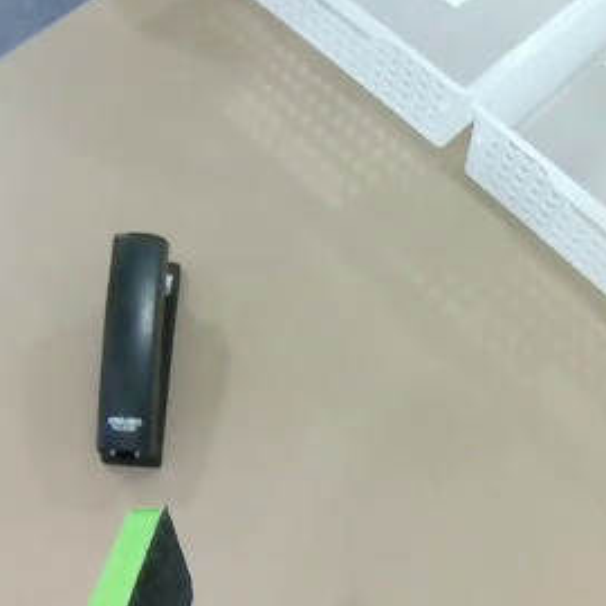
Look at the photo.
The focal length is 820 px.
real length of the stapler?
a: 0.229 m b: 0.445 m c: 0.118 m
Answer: c
